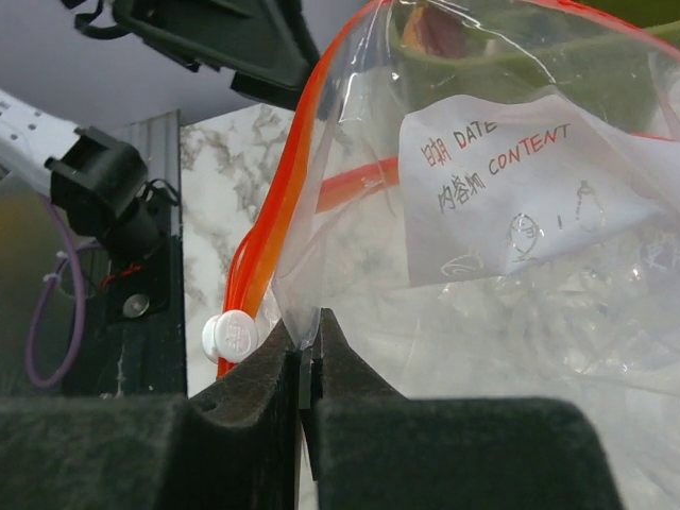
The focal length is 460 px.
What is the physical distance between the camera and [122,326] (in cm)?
47.6

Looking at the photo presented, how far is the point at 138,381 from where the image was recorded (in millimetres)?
431

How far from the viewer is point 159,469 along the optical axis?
0.030 meters

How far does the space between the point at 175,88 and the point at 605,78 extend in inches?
26.97

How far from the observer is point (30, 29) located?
23.65 inches

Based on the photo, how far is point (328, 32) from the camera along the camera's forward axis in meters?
0.689

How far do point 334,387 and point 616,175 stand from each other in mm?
126

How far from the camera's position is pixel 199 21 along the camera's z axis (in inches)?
8.17

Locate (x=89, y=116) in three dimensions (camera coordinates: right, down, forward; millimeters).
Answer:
(-390, -216, 706)

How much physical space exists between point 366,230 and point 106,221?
37.9 cm

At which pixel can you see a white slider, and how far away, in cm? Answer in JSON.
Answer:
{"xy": [231, 336], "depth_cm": 13.1}

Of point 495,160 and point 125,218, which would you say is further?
point 125,218

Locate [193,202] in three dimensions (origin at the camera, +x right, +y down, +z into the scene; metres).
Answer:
(-0.187, -0.067, 0.586)

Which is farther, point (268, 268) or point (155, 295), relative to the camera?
point (155, 295)

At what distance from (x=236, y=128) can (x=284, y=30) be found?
497mm

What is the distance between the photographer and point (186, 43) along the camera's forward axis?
0.680 feet

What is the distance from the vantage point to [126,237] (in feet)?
1.627

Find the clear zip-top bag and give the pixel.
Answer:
(536, 213)

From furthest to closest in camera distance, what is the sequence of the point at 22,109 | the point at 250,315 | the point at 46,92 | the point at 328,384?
the point at 46,92
the point at 22,109
the point at 250,315
the point at 328,384
